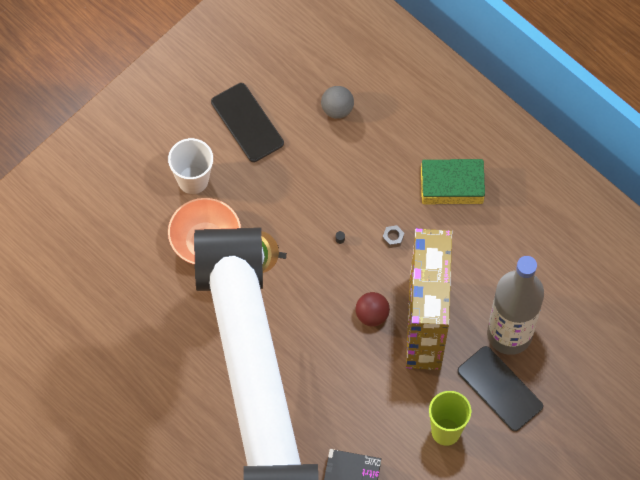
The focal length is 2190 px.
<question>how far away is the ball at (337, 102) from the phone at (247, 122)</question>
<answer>~16 cm</answer>
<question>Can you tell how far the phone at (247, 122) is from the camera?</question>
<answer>Maybe 376 cm.</answer>
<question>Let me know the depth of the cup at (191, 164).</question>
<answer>373 cm, roughly.</answer>
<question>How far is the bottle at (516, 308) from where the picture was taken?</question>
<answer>343 cm, roughly.</answer>
